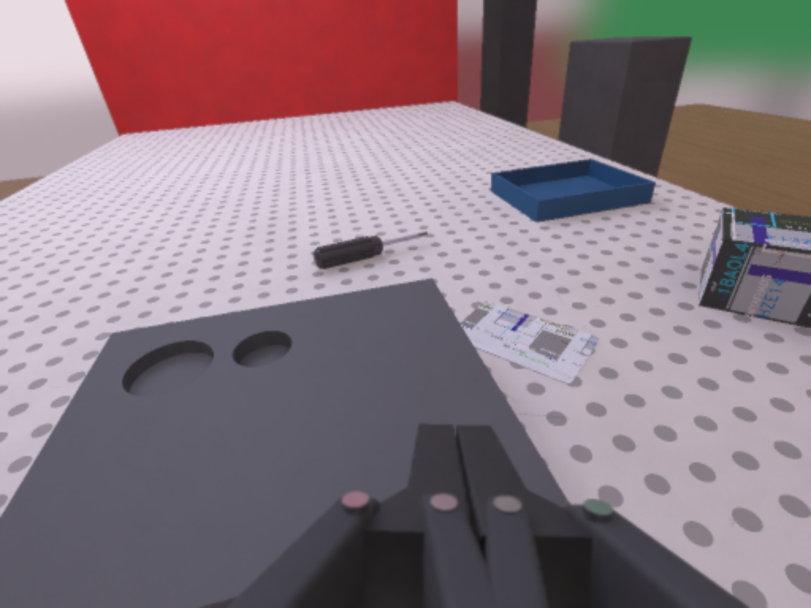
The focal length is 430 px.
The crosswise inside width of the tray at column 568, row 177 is 110 mm.
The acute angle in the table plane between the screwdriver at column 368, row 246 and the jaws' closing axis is 25 deg.
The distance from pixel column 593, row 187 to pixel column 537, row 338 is 328 mm.
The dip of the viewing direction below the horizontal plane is 32 deg.
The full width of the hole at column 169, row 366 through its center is 41 mm.
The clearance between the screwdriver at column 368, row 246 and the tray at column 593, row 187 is 122 mm.
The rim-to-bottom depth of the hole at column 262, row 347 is 10 mm.
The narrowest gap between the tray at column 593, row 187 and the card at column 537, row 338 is 169 mm.
